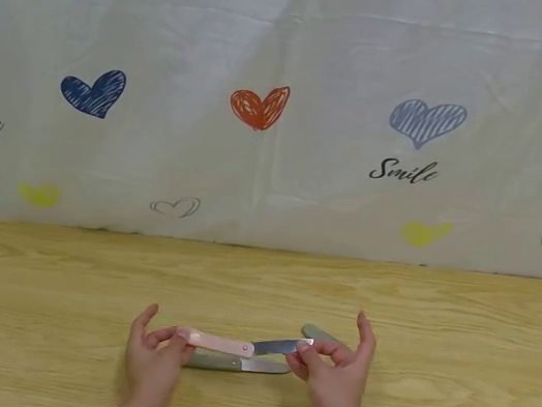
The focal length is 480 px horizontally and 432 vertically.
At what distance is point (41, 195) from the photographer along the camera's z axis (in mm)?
747

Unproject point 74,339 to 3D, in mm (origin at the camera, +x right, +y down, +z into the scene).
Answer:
(-282, 218, 655)

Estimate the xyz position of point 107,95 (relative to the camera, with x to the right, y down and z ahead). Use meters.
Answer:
(-0.209, -0.153, 0.588)

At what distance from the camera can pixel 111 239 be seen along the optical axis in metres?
0.83

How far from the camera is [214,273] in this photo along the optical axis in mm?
804

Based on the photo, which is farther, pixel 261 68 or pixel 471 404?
pixel 471 404

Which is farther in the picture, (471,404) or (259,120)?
(471,404)

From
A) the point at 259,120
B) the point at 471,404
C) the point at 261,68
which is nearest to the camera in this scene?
the point at 261,68

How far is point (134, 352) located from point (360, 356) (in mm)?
265

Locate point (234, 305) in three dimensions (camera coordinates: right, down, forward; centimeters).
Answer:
(-6.0, 17.8, 75.8)

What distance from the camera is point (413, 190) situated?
0.72 m

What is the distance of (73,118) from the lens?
0.63 meters

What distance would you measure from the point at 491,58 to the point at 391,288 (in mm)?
446

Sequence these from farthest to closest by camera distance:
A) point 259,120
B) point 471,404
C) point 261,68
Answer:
1. point 471,404
2. point 259,120
3. point 261,68

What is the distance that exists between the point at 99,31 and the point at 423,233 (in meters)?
0.59

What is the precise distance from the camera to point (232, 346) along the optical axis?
60.0 centimetres

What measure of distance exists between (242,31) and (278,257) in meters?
0.47

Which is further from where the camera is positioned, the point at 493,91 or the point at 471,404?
the point at 471,404

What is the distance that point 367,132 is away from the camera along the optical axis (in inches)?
24.91

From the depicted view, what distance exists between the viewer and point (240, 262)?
0.83 m

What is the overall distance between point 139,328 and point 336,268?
0.40 m

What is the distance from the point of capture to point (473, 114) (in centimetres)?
61.5

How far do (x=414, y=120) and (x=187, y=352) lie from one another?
420 mm
